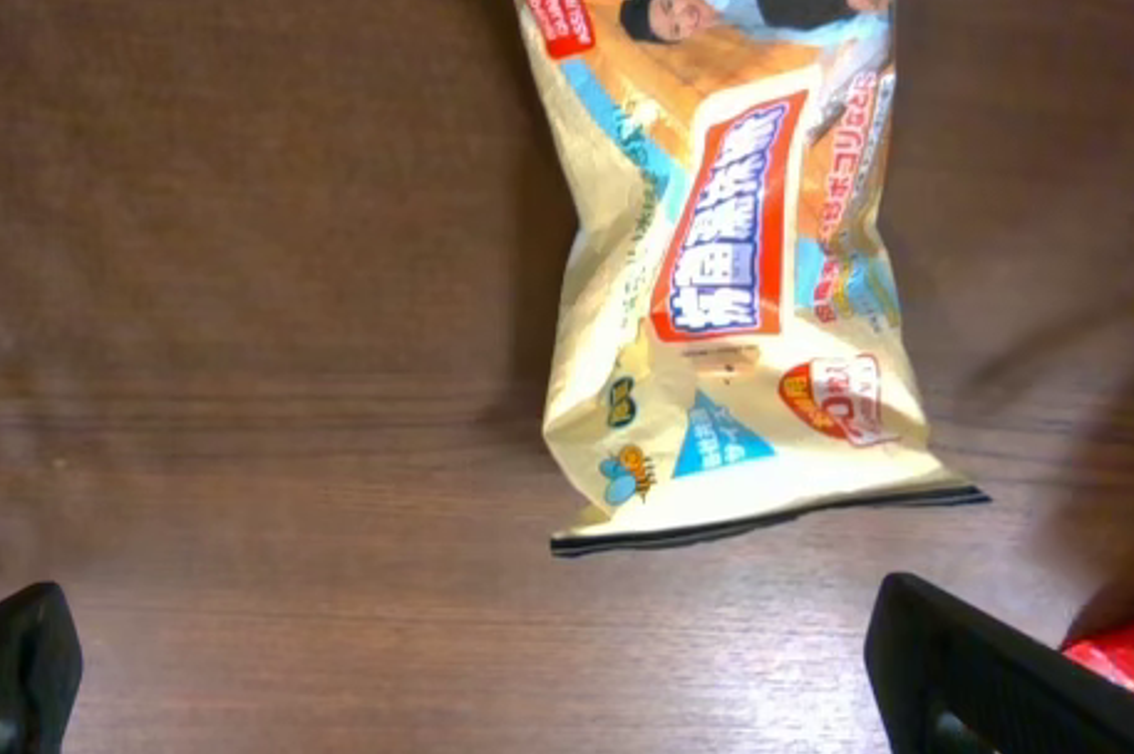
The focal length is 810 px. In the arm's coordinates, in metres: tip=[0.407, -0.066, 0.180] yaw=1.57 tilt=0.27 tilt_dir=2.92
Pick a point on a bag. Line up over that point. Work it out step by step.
Bag: pixel (738, 214)
Spot straight below the gripper: (443, 331)
Error right in the image ~ 0.090 m
Error up in the image ~ 0.043 m
Image right, in the arm's axes = (cos(yaw), sin(yaw)) = (cos(1.57), sin(1.57)) = (0.001, 1.000)
Image up, in the arm's axes = (-sin(yaw), cos(yaw)) = (-1.000, 0.001)
Move = error right * image right + error up * image up = 0.090 * (0.001, 1.000) + 0.043 * (-1.000, 0.001) = (-0.043, 0.090) m
New position = tip + move = (0.407, -0.066) + (-0.043, 0.090) = (0.364, 0.024) m
Distance to move = sqrt((-0.043)**2 + 0.090**2) = 0.100 m
Already lined up (within 0.02 m)? 0.100 >= 0.02, so no
